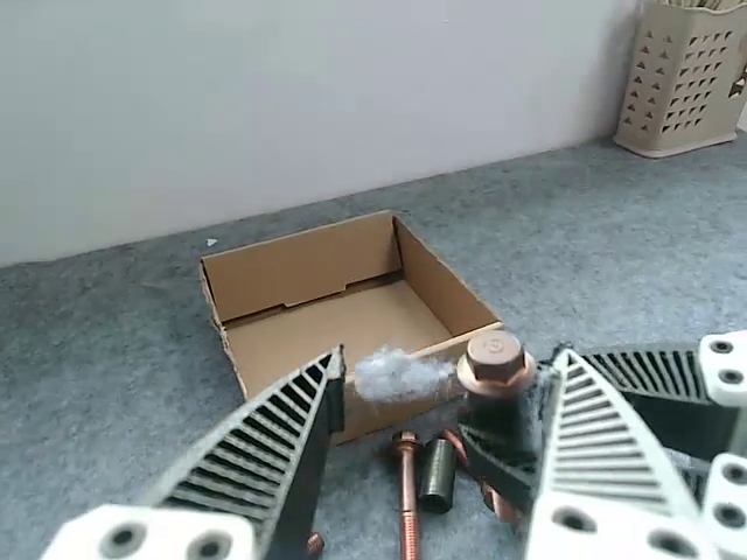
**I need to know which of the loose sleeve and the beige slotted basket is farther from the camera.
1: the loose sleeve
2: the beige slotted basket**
2

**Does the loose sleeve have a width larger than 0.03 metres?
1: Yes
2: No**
2

